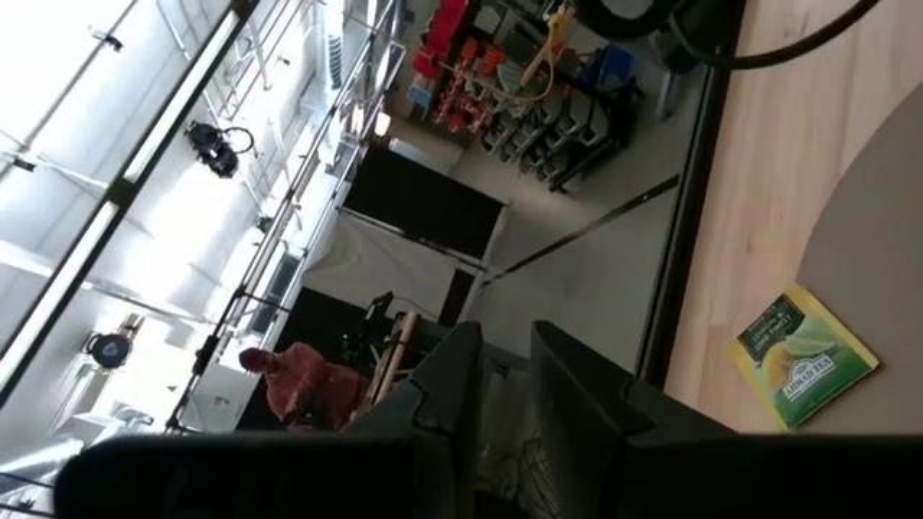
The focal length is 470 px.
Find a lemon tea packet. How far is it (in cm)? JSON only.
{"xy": [802, 359], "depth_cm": 27.4}
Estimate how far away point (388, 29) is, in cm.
484.9
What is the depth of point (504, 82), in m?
2.754
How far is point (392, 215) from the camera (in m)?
4.923
